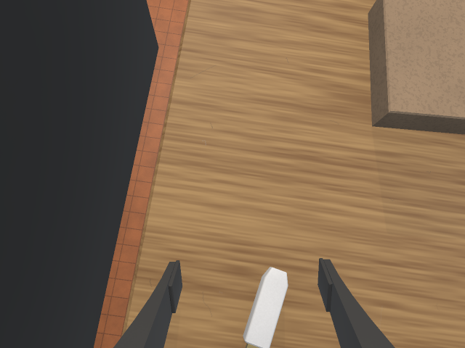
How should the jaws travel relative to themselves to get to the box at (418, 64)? 9.6 centimeters right, 9.7 centimeters up and 6.3 centimeters forward
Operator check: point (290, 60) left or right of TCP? right
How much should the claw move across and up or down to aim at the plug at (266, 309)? 0.8 centimeters right and 1.5 centimeters down
